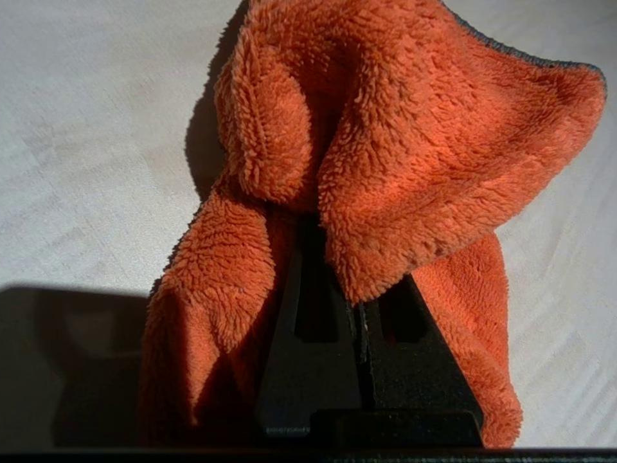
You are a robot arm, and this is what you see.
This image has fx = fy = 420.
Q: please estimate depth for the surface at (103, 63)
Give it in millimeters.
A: It's about 121 millimeters away.
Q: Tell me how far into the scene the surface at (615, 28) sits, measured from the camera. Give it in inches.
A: Close to 11 inches.
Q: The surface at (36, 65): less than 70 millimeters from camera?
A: Nope.
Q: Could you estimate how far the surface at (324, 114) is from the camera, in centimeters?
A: It's roughly 10 centimeters from the lens.
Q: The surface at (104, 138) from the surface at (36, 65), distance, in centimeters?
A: 3 centimeters
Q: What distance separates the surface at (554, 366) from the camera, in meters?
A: The camera is 0.17 meters from the surface at (554, 366).
